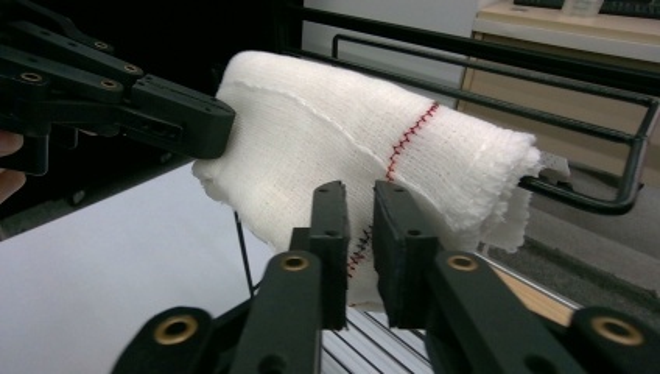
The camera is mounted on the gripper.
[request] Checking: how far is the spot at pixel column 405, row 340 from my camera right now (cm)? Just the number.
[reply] 33.5
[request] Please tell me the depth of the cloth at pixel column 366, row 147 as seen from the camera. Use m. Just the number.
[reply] 0.113
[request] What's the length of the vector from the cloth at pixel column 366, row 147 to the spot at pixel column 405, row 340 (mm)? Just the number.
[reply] 284
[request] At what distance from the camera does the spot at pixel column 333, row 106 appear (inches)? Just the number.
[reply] 5.4
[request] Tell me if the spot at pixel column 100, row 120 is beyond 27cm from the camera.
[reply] no
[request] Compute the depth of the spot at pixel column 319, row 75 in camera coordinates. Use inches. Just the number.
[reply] 5.6
